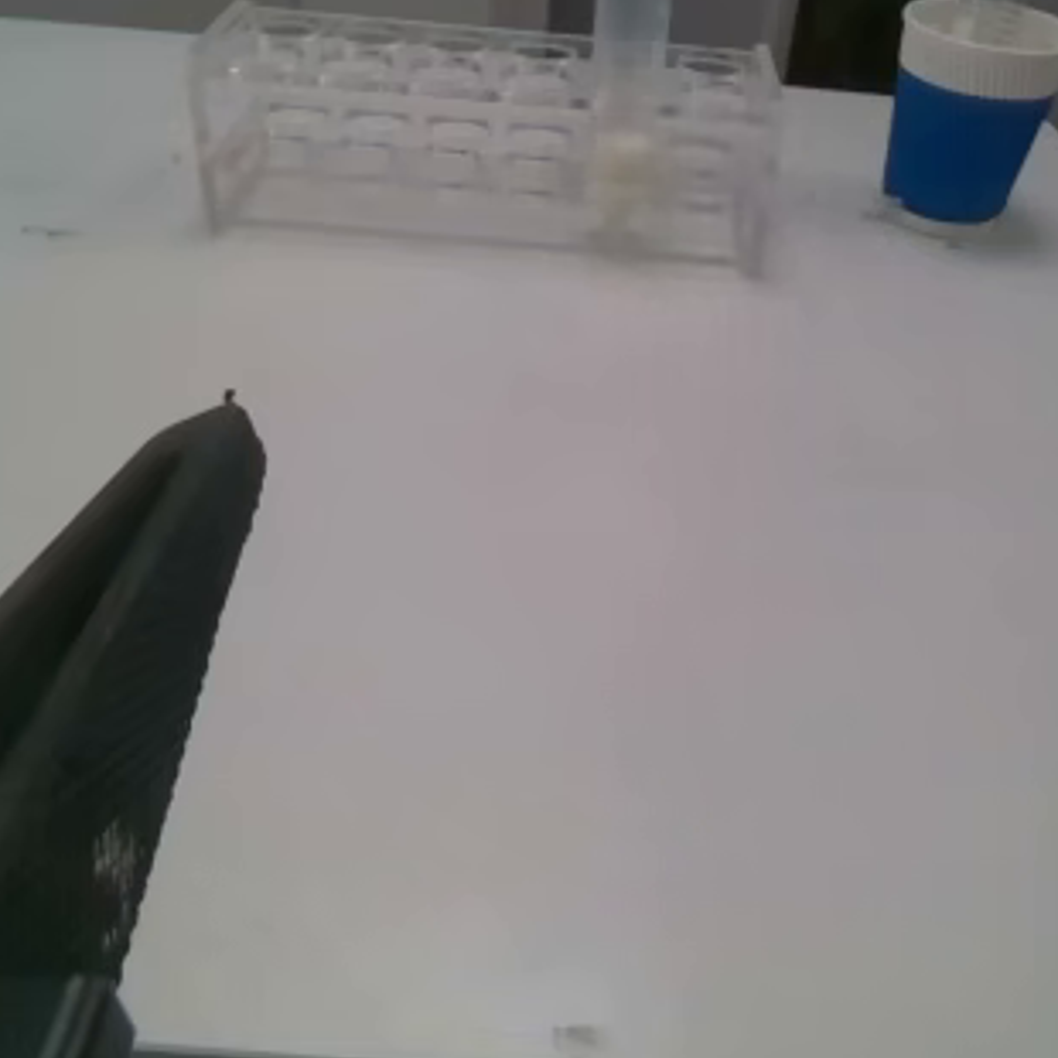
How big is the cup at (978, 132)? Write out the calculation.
True size ≈ 9.8 cm
Opposite edges: (966, 226), (996, 3)
Size in the image = √((996 − 966)² + (226 − 3)²) = 225 px
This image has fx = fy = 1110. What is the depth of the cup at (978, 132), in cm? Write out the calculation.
Depth = focal length × true size ÷ size in the image = 1110 × 9.8 ÷ 225 = 48.3 cm
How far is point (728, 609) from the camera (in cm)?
32.2
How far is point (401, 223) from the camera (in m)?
0.481
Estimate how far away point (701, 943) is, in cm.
24.2
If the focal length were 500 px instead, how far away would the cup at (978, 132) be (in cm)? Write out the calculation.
Depth = focal length × true size ÷ size in the image = 500 × 9.8 ÷ 225 = 21.8 cm
